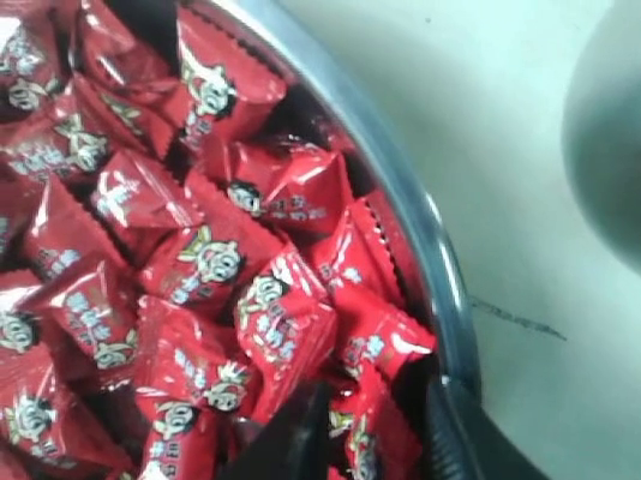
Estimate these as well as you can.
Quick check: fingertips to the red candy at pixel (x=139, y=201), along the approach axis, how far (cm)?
5 cm ahead.
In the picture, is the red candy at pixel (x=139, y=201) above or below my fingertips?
In the picture, the red candy at pixel (x=139, y=201) is above the fingertips.
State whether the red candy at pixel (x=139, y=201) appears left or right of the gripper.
Left for the red candy at pixel (x=139, y=201).
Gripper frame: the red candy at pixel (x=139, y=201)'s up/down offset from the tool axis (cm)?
Nudge it 3 cm up.
